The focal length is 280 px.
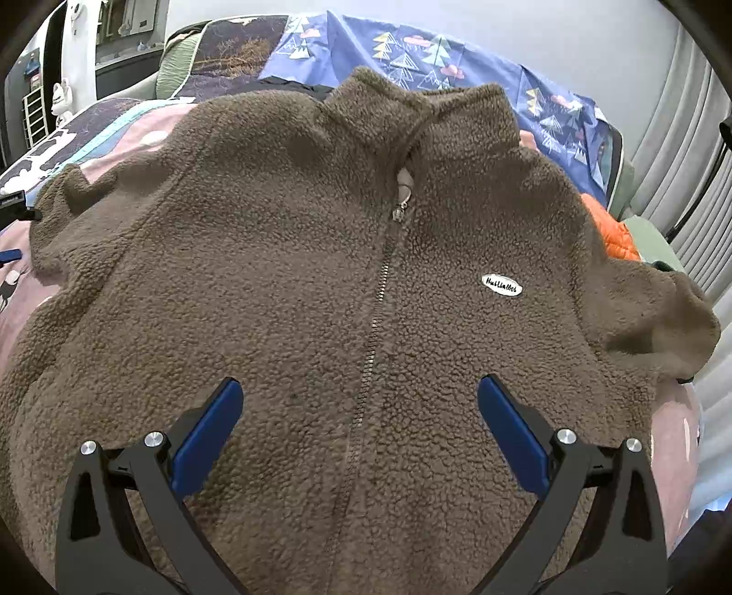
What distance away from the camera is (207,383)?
0.450ft

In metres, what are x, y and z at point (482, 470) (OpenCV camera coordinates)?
(0.073, 0.103, 0.135)

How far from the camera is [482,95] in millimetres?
219

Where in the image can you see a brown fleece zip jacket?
(320,284)

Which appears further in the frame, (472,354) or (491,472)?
(472,354)

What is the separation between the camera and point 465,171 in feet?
0.76

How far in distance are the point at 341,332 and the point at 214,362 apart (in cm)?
8.3

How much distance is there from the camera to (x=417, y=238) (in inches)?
9.61

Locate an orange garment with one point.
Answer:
(613, 229)

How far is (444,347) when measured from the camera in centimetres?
19.0

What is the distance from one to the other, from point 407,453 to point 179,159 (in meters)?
0.31

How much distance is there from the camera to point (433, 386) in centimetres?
17.0

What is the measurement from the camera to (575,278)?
0.24m

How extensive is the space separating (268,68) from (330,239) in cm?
102.8

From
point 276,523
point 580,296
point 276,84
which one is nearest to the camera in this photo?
point 276,523

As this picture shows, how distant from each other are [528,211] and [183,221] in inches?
13.03

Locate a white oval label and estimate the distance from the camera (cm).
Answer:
(502, 285), 23.8 cm

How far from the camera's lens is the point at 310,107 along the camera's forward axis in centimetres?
24.3

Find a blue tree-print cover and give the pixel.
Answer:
(435, 51)

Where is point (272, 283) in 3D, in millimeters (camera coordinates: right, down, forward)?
(-64, -11, 196)

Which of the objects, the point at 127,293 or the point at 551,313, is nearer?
the point at 127,293
